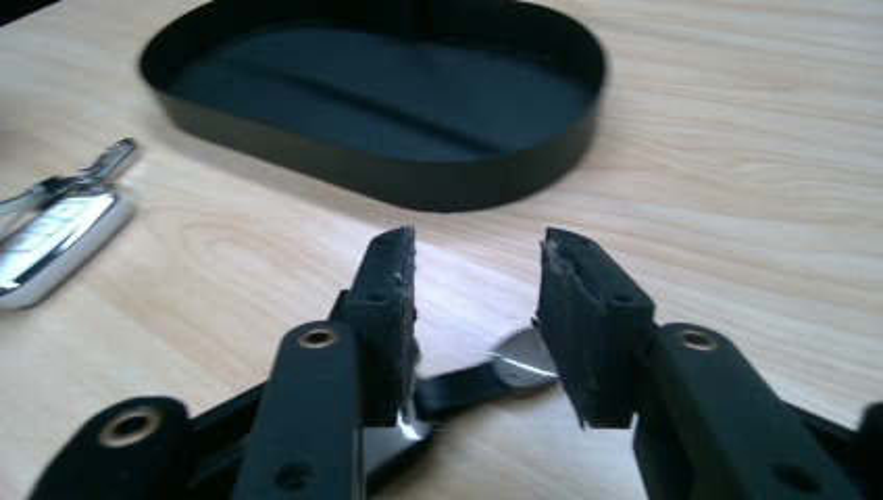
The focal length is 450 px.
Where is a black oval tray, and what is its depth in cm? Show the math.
Location: (415, 98)
Edge pixels: (163, 106), (594, 106)
Apparent span = 594 − 163 = 431 px
True span ≈ 24.4 cm
Depth = focal length × true span / apparent span = 450 × 24.4 / 431 = 25.5 cm
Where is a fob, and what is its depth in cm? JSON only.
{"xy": [86, 211], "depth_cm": 21.3}
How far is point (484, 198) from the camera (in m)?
0.203
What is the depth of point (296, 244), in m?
0.207
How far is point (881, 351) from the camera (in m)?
0.149
